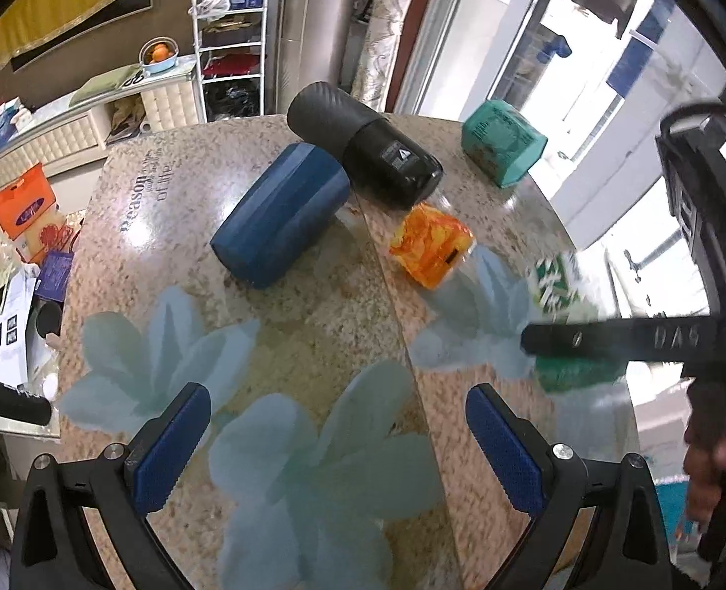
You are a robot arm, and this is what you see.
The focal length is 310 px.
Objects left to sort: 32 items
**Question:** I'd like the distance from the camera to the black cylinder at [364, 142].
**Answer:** 26.9 cm

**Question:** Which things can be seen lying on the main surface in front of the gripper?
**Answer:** blue cylinder, black cylindrical object, orange object, teal cup-like object, green and white object

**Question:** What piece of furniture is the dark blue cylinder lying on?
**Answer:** table

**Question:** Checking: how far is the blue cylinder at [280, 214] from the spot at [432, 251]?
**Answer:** 11.9 cm

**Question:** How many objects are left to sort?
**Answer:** 32 items

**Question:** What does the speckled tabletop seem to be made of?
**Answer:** stone, or something stone-like

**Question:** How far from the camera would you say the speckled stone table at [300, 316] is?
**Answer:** 24.4 cm

